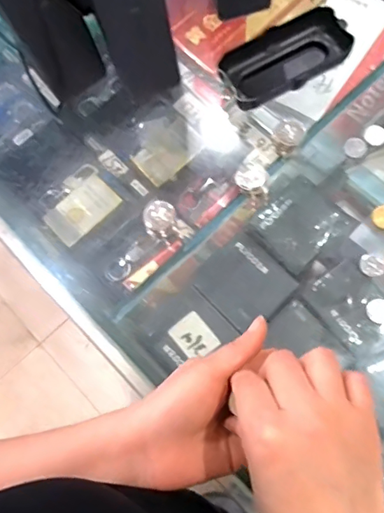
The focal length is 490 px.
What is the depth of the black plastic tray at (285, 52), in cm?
41.5
